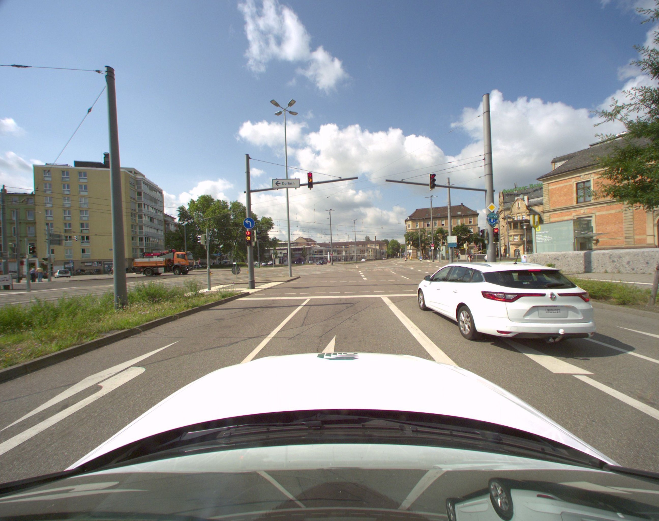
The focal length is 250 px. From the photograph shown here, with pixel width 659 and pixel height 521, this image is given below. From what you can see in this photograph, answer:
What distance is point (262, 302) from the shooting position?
905cm

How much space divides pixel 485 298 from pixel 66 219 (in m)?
76.7

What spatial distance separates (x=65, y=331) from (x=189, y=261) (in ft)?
118

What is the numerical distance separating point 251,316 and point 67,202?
72.0m

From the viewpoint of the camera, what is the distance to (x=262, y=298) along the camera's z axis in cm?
993

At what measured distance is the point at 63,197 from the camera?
5181cm

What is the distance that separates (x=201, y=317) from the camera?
679 centimetres

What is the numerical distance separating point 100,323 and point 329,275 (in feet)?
59.8

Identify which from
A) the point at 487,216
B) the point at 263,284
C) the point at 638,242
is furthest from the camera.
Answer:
the point at 638,242

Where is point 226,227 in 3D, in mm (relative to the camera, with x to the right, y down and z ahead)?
(-28069, -8114, 64411)

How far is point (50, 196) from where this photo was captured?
5135 cm

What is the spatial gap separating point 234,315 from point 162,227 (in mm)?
83204

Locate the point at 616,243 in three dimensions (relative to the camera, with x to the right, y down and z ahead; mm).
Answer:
(30377, -1630, 26558)

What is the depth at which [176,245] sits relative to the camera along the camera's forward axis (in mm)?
59903

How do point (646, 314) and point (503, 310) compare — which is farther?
point (646, 314)

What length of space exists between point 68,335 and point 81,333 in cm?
28

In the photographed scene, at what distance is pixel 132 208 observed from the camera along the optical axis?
191 feet

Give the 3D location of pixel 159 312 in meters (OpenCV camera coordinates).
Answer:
(-4.71, 1.42, 6.66)

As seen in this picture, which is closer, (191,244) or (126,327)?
(126,327)

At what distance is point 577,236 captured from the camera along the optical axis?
22656 mm

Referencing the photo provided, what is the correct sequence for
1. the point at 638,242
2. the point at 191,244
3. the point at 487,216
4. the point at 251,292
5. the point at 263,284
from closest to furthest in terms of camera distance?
1. the point at 251,292
2. the point at 487,216
3. the point at 263,284
4. the point at 638,242
5. the point at 191,244

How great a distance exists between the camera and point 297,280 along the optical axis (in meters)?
18.4

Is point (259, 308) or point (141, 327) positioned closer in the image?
point (141, 327)
